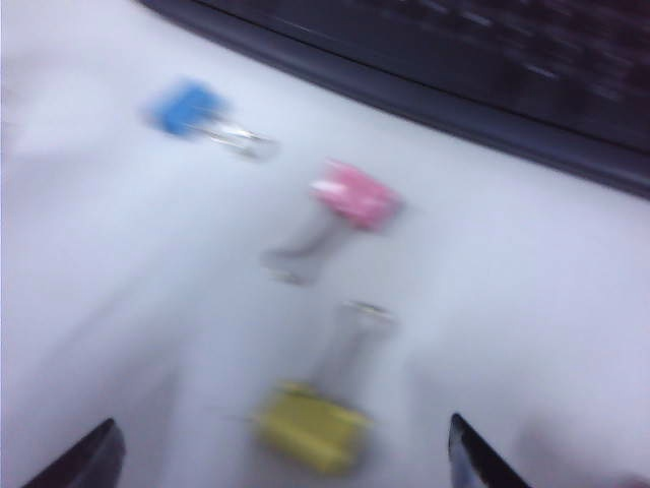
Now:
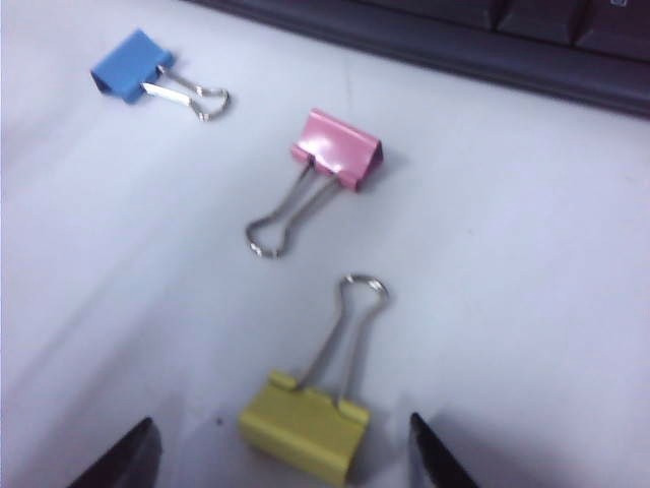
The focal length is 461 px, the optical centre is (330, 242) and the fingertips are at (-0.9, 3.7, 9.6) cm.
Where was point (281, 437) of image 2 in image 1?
[290, 435]
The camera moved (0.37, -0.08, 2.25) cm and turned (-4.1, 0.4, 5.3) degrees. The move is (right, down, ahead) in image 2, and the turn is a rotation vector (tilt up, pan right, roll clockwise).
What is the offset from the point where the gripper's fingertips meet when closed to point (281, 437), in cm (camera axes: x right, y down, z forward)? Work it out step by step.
Match in image 1: (290, 435)
Lens distortion: small
Corrected for the turn = (290, 435) rotated by (4.1, -0.4, -5.3) degrees = (304, 400)
Shift in y = 400 - 437 = -37 px
Pixels from centre = 400 - 242 = 158 px
Depth = (focal length * move down - pixels from centre * move ahead) / shift = (461 * (-0.08) - 158 * 2.25) / (-37) = (-36.88 - 355.5) / (-37) = -392.38 / (-37) = 10.6 cm
Right of the camera = (x - centre x) * depth / focal length = (281 - 330) * 10.6 / 461 = -1.1 cm
Down from the camera = (y - centre y) * depth / focal length = (437 - 242) * 10.6 / 461 = 4.5 cm
From the fingertips = (right, down, depth) - fingertips = (-1.1, 4.5, 10.6) - (-0.9, 3.7, 9.6) = (-0.2, 0.8, 1.0) cm
Between the fingers? maybe
